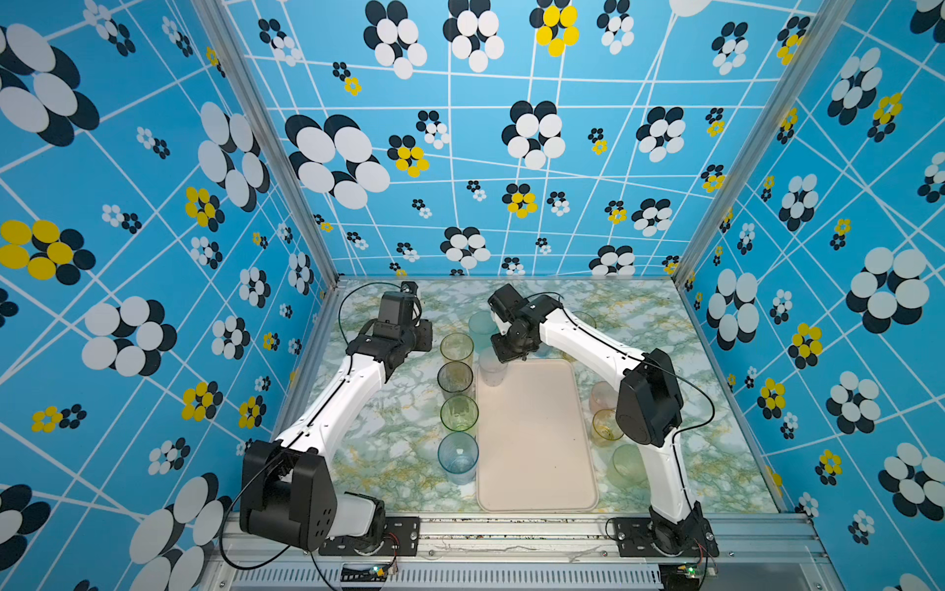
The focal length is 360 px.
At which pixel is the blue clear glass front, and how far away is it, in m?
(457, 457), 0.855 m
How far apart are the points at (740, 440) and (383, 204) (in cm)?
112.8
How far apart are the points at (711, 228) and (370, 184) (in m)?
0.993
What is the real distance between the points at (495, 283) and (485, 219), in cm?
22.1
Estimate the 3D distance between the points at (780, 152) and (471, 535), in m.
1.108
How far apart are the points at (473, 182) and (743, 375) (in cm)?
89.3
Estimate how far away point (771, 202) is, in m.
0.884
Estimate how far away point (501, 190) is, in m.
1.028
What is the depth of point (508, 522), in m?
0.786
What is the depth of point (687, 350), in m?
1.046
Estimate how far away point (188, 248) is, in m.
0.670
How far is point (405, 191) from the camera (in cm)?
102.7
